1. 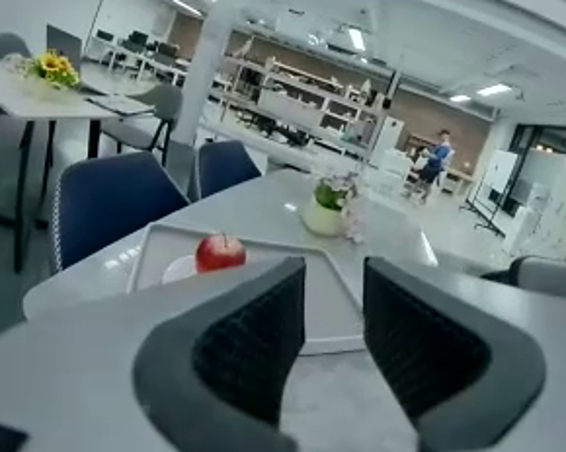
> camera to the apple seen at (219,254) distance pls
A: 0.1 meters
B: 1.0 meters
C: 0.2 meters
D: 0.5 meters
D
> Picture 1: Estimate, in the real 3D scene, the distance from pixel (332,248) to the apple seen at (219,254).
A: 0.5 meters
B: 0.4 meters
B
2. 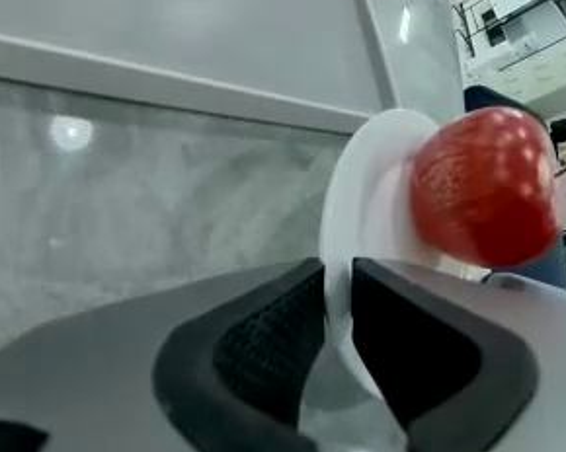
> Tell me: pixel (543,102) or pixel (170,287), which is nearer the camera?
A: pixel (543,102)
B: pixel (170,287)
B
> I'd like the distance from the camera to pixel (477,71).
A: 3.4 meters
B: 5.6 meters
A
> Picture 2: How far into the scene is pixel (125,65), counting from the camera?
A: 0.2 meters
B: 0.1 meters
B
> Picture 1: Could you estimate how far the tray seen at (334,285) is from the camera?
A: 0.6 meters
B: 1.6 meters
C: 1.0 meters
A
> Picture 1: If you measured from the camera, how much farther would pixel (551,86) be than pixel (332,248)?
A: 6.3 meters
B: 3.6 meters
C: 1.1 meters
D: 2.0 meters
D
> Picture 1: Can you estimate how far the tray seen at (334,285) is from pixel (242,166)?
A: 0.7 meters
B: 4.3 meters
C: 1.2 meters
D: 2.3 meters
A
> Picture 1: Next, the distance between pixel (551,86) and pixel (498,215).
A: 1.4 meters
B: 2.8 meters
B
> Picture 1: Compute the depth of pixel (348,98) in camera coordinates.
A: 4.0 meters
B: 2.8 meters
B
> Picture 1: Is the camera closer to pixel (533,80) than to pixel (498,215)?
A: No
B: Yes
B
